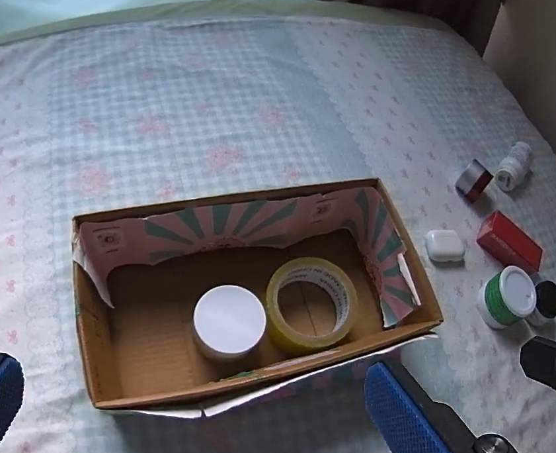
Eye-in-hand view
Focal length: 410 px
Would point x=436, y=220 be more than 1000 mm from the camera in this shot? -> no
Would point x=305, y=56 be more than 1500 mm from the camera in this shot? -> no
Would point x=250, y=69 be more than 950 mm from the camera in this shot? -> no
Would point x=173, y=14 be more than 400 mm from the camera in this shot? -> yes
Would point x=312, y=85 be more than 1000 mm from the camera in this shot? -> no
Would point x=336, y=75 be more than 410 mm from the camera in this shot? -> yes
